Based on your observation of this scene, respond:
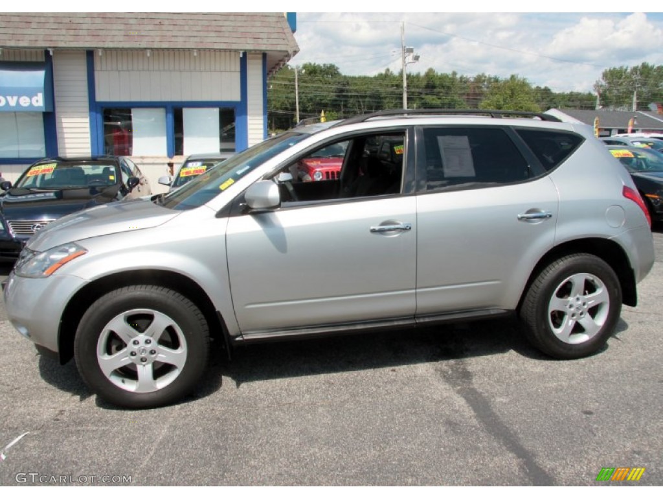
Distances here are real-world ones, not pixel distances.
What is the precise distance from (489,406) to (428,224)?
4.01 ft

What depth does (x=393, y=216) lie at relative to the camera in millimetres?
3785

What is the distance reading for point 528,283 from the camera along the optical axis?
166 inches

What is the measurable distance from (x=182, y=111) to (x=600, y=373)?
13.0 metres

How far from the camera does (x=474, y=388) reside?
12.7 ft

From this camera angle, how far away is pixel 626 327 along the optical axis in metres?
5.05

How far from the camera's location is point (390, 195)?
387cm

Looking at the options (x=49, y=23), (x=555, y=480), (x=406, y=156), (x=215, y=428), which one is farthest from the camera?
(x=49, y=23)

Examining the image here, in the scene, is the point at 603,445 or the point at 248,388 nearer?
the point at 603,445

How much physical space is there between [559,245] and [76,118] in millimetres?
13345

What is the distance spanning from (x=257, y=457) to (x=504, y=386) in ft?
5.87

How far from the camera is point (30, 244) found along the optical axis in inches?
151

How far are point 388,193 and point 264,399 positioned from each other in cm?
163

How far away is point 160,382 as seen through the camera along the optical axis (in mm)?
3611

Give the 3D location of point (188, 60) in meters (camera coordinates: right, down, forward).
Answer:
(-3.57, -4.69, 14.34)

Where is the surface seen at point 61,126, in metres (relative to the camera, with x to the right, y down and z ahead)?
(-6.73, -3.04, 14.31)

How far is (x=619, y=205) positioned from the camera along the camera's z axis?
422cm

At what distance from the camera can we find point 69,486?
2.84 metres

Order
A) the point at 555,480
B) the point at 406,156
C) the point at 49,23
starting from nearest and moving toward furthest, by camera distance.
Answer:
the point at 555,480 → the point at 406,156 → the point at 49,23

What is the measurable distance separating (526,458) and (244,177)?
7.73ft

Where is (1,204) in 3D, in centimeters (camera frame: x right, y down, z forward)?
(-408, -55, 711)

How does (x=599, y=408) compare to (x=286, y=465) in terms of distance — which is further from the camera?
(x=599, y=408)

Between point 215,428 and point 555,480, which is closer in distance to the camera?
point 555,480
